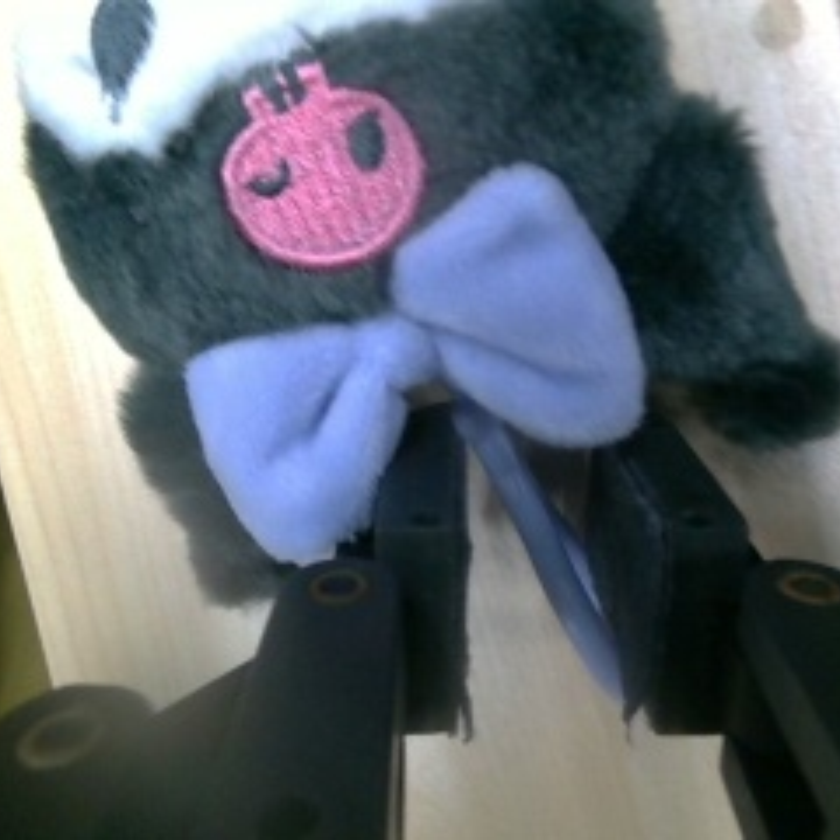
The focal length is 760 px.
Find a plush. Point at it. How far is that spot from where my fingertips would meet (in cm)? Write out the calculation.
Where the fingertips would meet: at (520, 463), depth: about 11.2 cm
Plush: at (393, 197), depth: about 7.8 cm
Ahead = object depth - fingertip depth = 7.8 - 11.2 = -3.4 cm
Right of the fingertips: about -1.6 cm
Down from the fingertips: about -2.9 cm
Distance = sqrt(ahead^2 + right^2 + down^2) = sqrt((-3.4)^2 + (-1.6)^2 + (-2.9)^2) = 4.7 cm
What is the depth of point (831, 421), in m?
0.100
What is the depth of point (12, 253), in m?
0.140
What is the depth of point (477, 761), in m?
0.122
